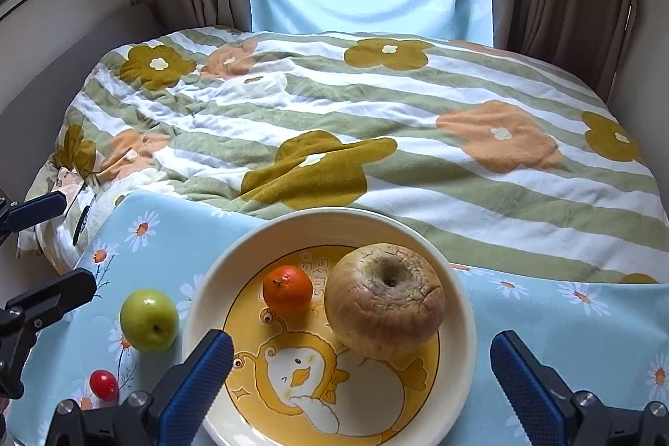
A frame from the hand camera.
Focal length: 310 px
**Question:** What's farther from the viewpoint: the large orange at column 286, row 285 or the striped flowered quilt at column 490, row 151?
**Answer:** the striped flowered quilt

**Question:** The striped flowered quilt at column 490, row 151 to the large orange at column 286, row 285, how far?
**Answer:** 20.4 inches

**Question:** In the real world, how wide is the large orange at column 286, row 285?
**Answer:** 1.4 inches

